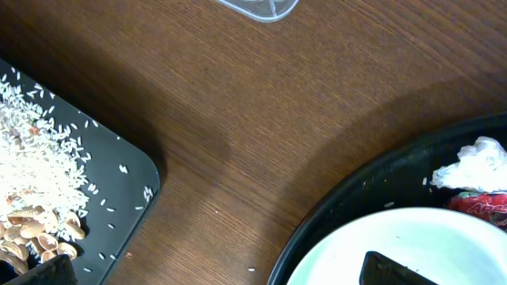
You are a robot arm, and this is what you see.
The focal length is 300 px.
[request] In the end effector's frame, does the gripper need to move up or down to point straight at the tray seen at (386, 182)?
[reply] Down.
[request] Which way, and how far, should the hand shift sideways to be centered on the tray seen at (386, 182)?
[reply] Right 4.8 inches.
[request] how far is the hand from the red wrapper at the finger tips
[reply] 8.4 inches.
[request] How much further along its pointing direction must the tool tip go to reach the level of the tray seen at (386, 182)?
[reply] 4.6 inches.
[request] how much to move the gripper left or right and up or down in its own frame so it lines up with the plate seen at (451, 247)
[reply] Right 6.7 inches; down 3.0 inches.
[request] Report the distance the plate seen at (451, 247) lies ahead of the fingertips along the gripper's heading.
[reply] 3.8 inches.
